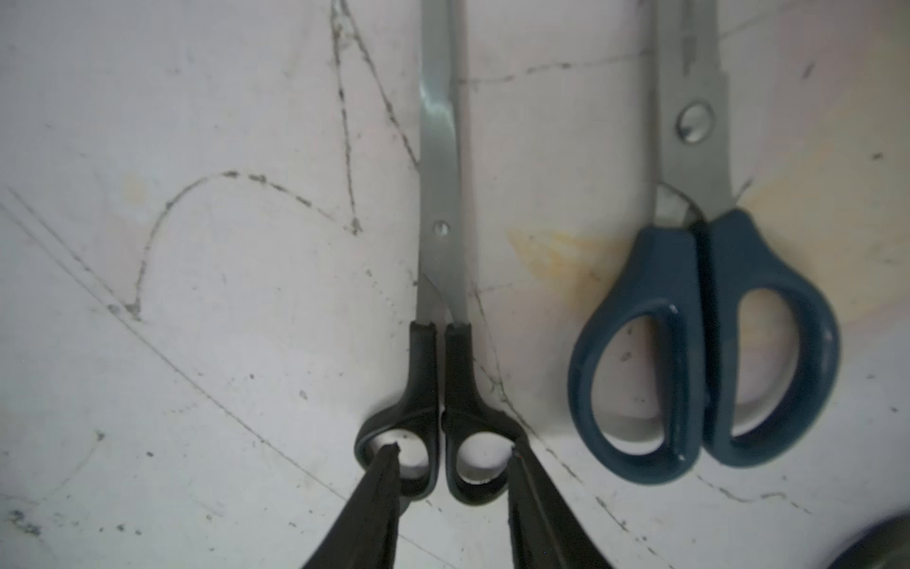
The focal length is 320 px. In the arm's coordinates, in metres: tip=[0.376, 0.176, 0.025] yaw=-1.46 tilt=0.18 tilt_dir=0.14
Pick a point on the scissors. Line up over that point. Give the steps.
Scissors: pixel (687, 277)
Going straight down, the gripper lands at: (452, 456)
Error right in the picture ≈ 0.054 m
Error up in the picture ≈ 0.055 m
Picture right, in the arm's axes = (cos(yaw), sin(yaw)) = (cos(-1.46), sin(-1.46)) = (0.111, -0.994)
Picture up, in the arm's axes = (-sin(yaw), cos(yaw)) = (0.994, 0.111)
Move = error right · picture right + error up · picture up = 0.054 · (0.111, -0.994) + 0.055 · (0.994, 0.111) = (0.061, -0.048) m
Target = tip + move = (0.376, 0.176) + (0.061, -0.048) = (0.437, 0.128) m
Length of the move = √(0.061² + (-0.048)²) = 0.078 m
Lined up already (within 0.02 m)? 0.078 ≥ 0.02, so no
